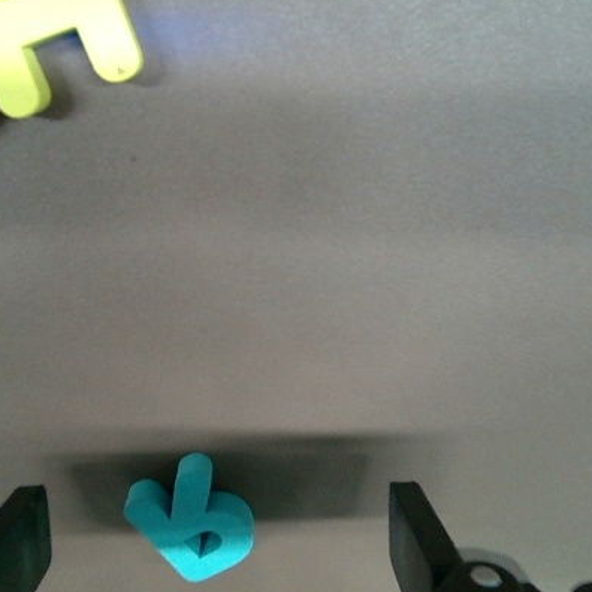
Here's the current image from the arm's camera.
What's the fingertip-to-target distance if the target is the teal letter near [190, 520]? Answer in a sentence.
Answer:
The distance from the fingertips to the teal letter near [190, 520] is 1.5cm.
